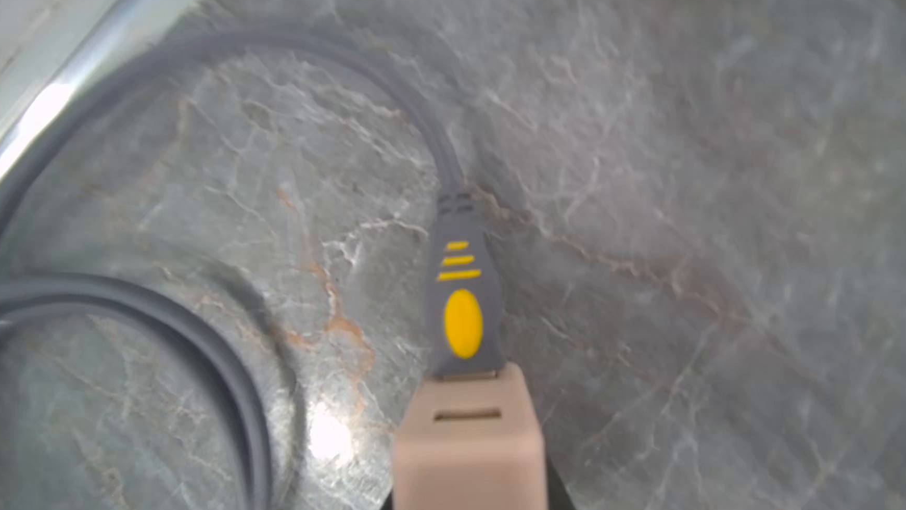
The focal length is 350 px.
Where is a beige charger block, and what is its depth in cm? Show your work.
Position in the image: (469, 497)
Opposite edges: (393, 492), (545, 485)
Size in pixels = sqrt((545 - 393)^2 + (492 - 485)^2) = 152 px
Actual size: about 2.4 cm
Depth = focal length * actual size / size in pixels = 350 * 2.4 / 152 = 5.5 cm
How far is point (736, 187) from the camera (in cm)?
8.6
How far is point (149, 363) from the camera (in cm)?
9.7
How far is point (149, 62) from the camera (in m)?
0.091
